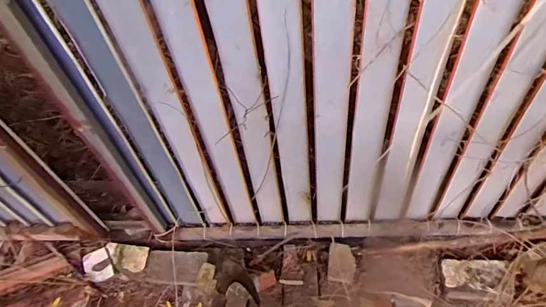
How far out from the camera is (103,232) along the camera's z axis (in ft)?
4.758

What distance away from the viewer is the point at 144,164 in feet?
3.855

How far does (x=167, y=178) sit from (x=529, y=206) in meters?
1.190

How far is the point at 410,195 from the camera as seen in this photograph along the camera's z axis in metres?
1.169

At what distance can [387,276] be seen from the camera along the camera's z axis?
1315 mm

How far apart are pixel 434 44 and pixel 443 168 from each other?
1.427 ft

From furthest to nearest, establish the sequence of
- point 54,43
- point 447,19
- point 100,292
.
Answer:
point 100,292
point 54,43
point 447,19

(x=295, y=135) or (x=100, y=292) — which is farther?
(x=100, y=292)

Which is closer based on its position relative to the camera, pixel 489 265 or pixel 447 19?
pixel 447 19

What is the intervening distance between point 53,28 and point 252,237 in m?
0.935

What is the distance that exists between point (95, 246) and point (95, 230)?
0.250 ft

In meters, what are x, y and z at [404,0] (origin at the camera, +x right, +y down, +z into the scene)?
(0.242, -0.281, 0.682)

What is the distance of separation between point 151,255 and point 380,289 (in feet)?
2.817

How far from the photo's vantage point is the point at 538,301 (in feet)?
3.796

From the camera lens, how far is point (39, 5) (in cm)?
72.8

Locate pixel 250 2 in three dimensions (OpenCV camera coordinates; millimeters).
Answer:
(-45, -298, 735)

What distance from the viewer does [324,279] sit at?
1295 millimetres

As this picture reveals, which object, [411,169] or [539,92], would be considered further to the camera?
[411,169]

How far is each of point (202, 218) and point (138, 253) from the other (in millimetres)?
297

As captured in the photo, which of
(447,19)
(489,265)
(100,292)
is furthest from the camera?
(100,292)

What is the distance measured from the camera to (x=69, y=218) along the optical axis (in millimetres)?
1381

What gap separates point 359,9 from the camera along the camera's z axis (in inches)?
27.87

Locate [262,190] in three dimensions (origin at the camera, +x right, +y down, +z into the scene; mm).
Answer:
(-34, 122, 1214)
